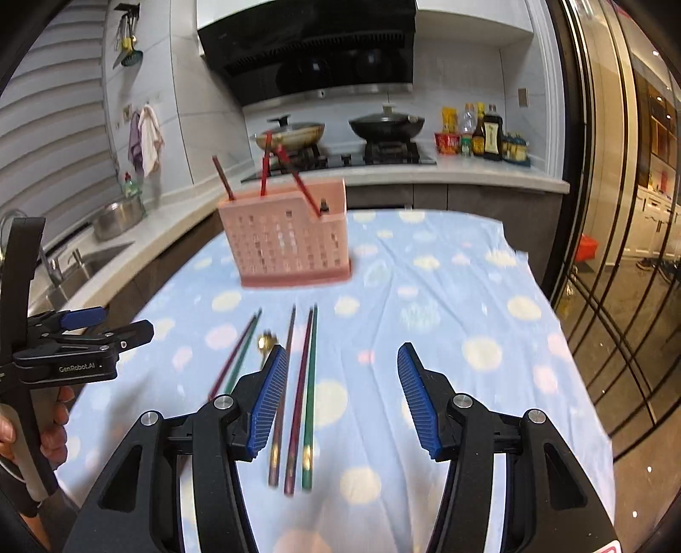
Q: Give me the range from the camera to the surface at <409, 260>. (in m)
A: The camera is 0.434 metres from the surface at <409, 260>.
Q: How far into the scene is the surface at <367, 108>, counting from the camera, in m?
A: 1.124 metres from the camera.
Q: Of the surface at <225, 104> and the surface at <310, 223>, which has the smaller depth?
A: Looks like the surface at <310, 223>.
Q: Quick one: depth of the surface at <366, 497>, in m?
A: It's 0.158 metres away.
Q: Quick one: depth of the surface at <341, 446>, in m?
A: The depth is 0.200 metres.
